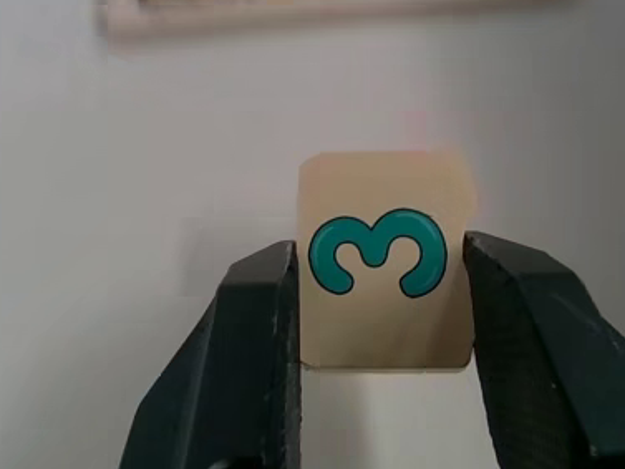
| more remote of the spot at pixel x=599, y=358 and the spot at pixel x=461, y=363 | The spot at pixel x=461, y=363 |
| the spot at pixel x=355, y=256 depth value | 3.9 inches |
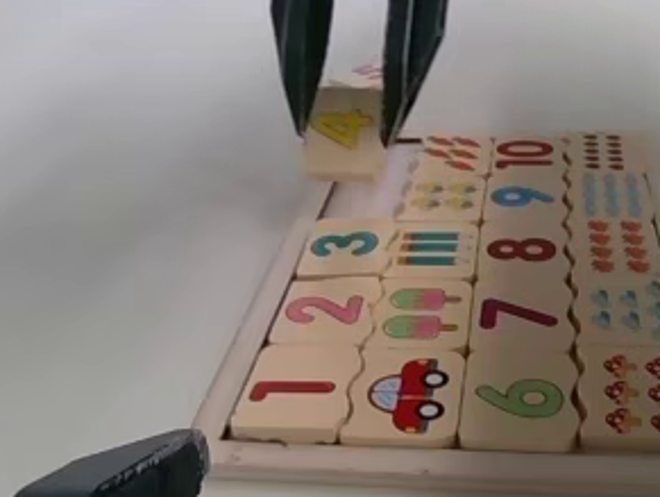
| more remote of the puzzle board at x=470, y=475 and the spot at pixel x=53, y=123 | The spot at pixel x=53, y=123 |
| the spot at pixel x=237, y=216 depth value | 13.0 inches |
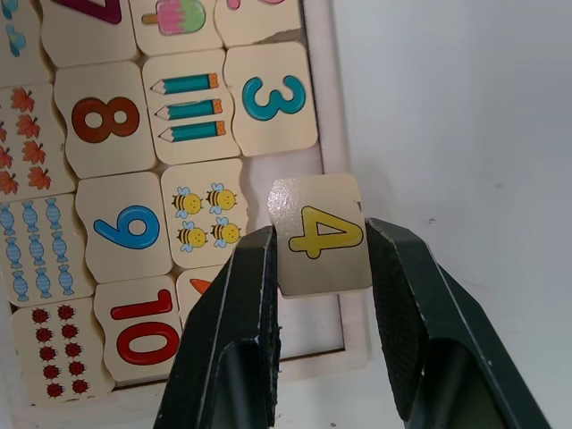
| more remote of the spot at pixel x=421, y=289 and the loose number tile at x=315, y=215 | The loose number tile at x=315, y=215 |
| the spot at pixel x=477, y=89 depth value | 5.1 inches |
